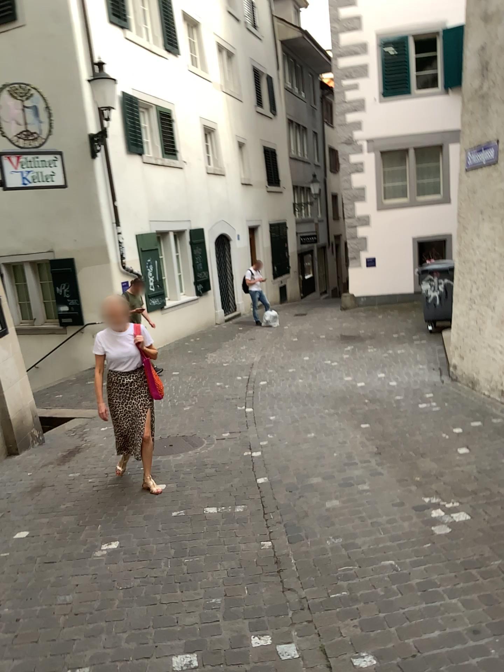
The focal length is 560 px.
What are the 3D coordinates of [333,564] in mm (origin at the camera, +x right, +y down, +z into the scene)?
(439, 1258, 3061)

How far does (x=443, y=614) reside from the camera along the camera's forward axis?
2.49m

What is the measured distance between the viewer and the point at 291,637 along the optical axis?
2469 millimetres

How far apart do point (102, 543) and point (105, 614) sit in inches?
33.6

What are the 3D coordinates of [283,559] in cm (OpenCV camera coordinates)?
(17, 128, 319)

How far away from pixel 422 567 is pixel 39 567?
2.20 meters

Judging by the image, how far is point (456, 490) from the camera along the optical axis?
3.80m

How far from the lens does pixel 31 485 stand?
4.86 metres

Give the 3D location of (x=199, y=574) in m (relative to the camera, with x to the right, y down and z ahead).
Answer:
(-0.29, 1.32, 3.08)

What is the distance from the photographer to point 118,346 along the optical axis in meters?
4.48

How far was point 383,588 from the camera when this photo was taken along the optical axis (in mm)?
2762

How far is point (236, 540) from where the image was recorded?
349cm

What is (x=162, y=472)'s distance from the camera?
486cm

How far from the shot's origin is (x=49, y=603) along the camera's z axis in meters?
2.90
